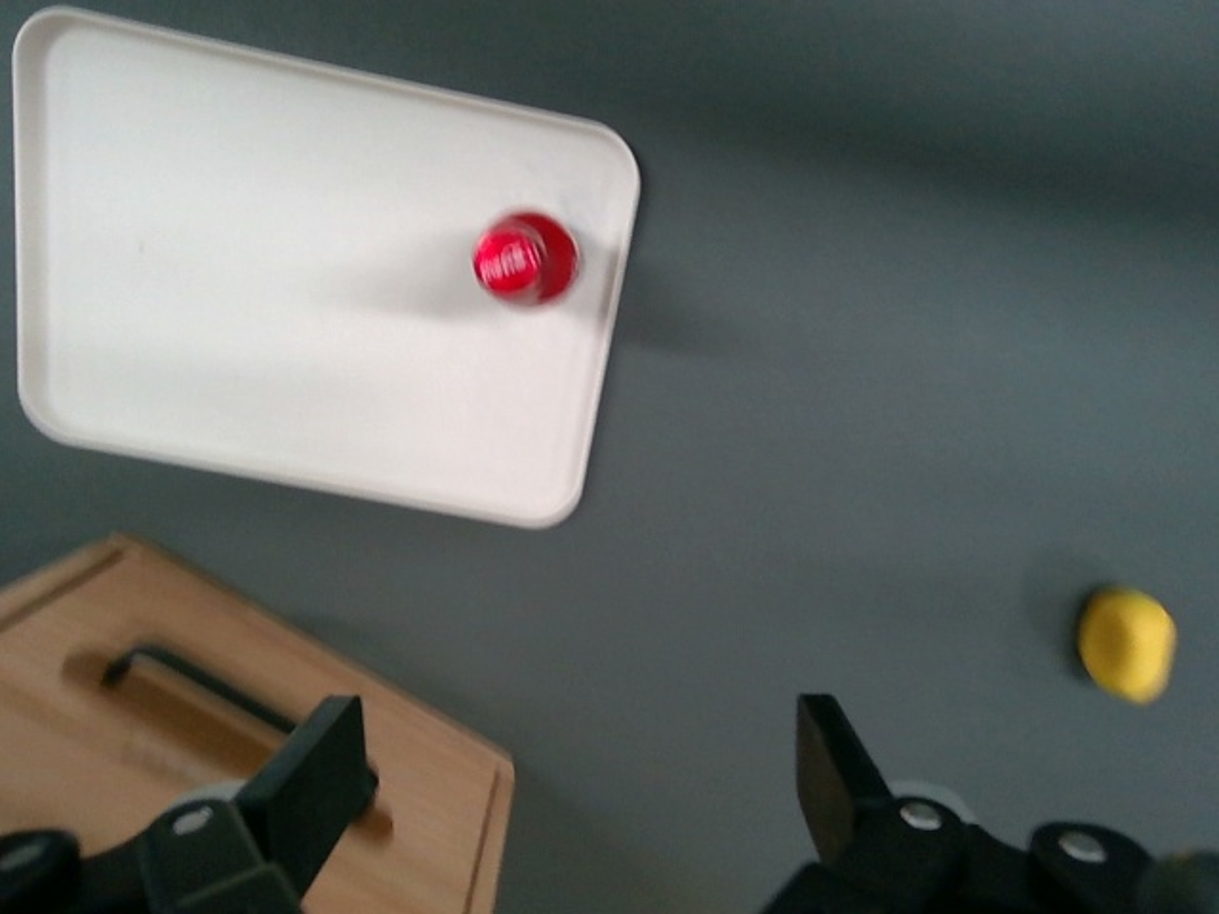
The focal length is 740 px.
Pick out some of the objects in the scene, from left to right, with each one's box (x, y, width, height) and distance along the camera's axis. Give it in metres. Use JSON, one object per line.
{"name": "wooden box", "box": [0, 535, 514, 379], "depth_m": 0.360}
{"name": "white tray", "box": [13, 8, 627, 518], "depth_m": 0.475}
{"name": "red bottle", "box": [472, 211, 107, 94], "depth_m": 0.308}
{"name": "yellow lemon", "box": [1076, 586, 101, 119], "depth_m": 0.523}

